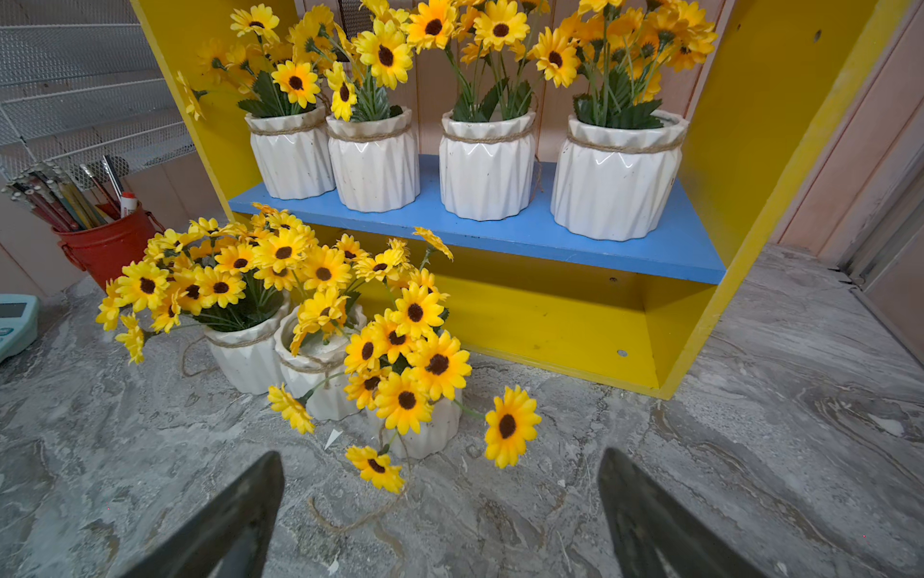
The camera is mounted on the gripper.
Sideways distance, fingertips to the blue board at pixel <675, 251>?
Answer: right: 18.6 centimeters
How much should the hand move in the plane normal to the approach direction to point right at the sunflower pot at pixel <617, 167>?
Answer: right: 13.1 centimeters and up: 5.3 centimeters
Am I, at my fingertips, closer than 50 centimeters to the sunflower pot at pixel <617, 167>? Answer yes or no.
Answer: yes
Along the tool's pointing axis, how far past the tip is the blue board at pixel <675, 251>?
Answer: 18.3 centimeters
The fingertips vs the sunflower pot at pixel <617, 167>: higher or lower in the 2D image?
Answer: lower
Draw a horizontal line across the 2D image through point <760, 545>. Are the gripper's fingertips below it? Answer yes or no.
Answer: no
